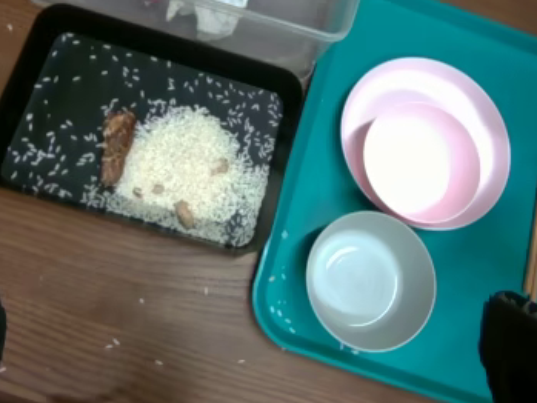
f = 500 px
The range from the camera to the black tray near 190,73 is 52.2 centimetres.
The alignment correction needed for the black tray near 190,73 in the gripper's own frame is 5.8 centimetres to the left and 10.1 centimetres down.
